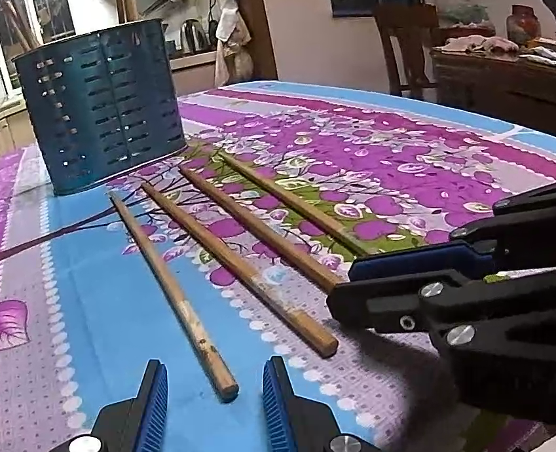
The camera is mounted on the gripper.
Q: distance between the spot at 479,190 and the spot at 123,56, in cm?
roughly 31 centimeters

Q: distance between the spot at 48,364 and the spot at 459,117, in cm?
roughly 46 centimeters

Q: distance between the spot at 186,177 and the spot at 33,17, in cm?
roughly 374 centimeters

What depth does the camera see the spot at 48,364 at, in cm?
It's about 14 centimeters away.

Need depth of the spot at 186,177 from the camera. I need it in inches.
I'd say 13 inches.

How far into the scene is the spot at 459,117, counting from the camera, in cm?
43 centimeters, roughly.

